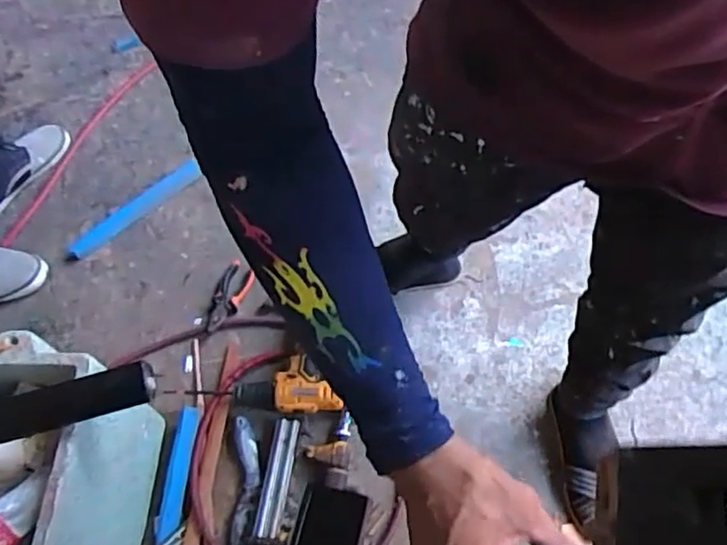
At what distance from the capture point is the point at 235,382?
1128mm

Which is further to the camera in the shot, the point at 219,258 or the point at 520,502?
the point at 219,258

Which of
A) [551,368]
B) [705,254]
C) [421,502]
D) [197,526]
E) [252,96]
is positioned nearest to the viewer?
[252,96]

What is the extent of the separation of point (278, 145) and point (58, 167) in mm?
1176

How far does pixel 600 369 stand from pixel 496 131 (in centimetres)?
47.6

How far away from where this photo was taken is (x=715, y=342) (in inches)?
44.20

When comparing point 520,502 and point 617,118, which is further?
point 617,118

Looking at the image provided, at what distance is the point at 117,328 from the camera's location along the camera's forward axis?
3.997 ft

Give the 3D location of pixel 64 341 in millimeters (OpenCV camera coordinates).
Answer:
(-544, 130, 1207)

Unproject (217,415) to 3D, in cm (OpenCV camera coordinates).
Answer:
(-24.8, 25.0, 110.6)

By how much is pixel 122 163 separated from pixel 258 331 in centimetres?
50.8

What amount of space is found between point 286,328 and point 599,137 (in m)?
0.782

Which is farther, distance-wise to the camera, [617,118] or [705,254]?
[705,254]

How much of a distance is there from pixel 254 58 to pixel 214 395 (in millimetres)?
901

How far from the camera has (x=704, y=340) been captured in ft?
3.685

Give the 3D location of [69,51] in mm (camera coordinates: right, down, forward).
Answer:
(-671, -503, 1572)

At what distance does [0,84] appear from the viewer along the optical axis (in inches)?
60.25

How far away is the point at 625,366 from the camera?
0.844 metres

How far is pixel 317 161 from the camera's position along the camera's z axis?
40.1cm

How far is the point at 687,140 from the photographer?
474 millimetres

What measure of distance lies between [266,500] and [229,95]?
818mm

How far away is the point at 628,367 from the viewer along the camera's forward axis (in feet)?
2.762

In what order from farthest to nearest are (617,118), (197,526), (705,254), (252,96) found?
(197,526)
(705,254)
(617,118)
(252,96)
